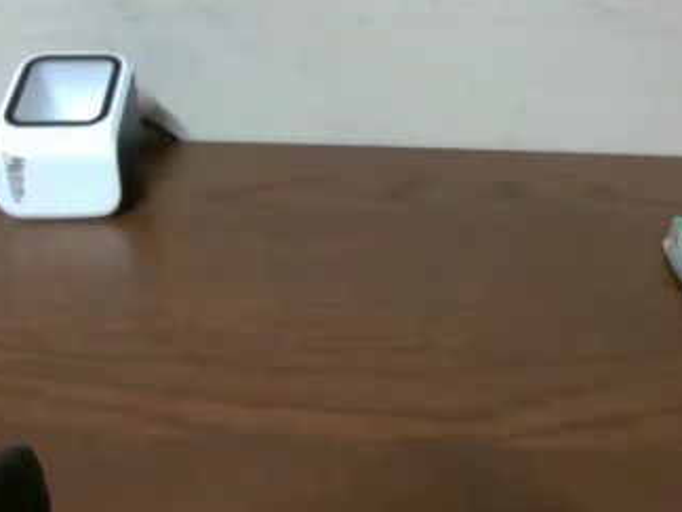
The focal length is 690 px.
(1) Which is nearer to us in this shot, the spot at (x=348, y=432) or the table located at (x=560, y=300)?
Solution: spot at (x=348, y=432)
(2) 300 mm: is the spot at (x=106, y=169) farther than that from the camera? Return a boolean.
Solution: True
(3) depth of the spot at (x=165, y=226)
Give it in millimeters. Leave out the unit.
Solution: 503
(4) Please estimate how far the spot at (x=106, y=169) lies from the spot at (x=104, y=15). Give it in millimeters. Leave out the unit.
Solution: 170
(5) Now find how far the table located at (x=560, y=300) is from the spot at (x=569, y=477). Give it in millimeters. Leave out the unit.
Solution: 142
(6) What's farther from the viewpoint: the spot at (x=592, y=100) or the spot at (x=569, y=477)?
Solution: spot at (x=592, y=100)
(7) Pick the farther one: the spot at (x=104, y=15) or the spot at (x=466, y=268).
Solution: spot at (x=104, y=15)
